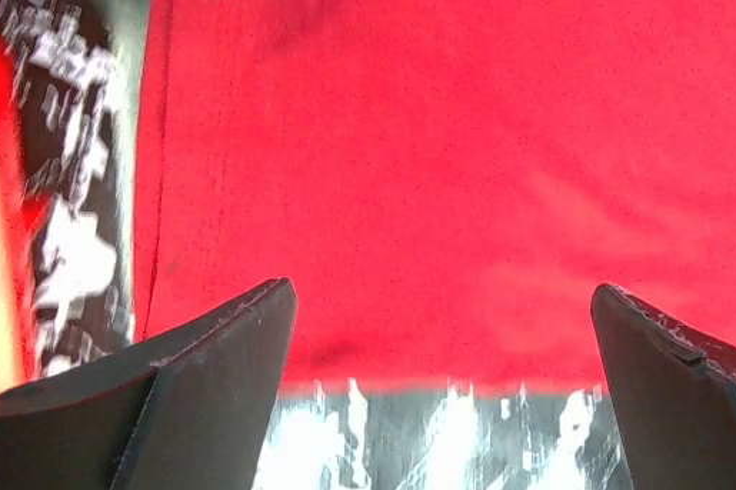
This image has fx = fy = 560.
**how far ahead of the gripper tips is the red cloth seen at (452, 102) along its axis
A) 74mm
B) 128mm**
B)

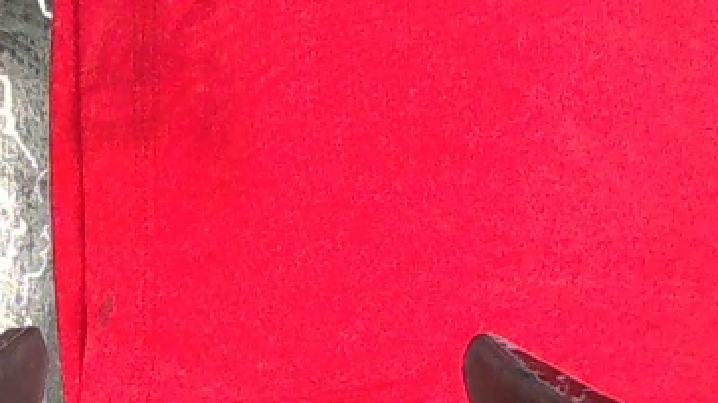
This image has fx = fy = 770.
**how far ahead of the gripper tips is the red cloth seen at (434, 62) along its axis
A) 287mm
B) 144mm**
B)

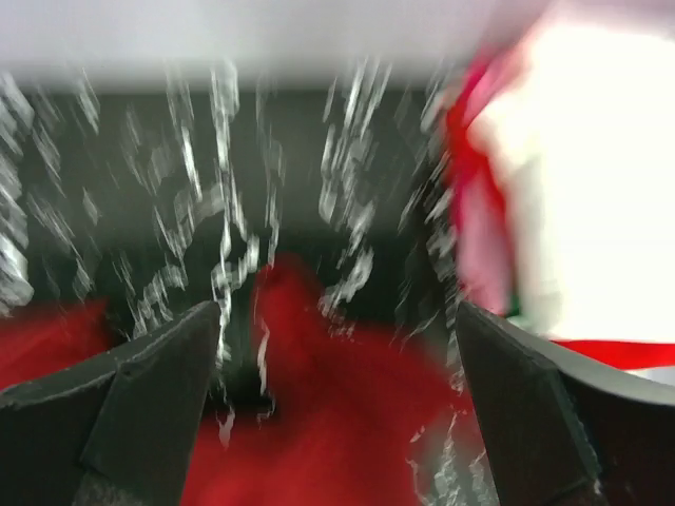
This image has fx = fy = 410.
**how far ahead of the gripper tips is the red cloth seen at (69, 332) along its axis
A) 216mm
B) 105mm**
B)

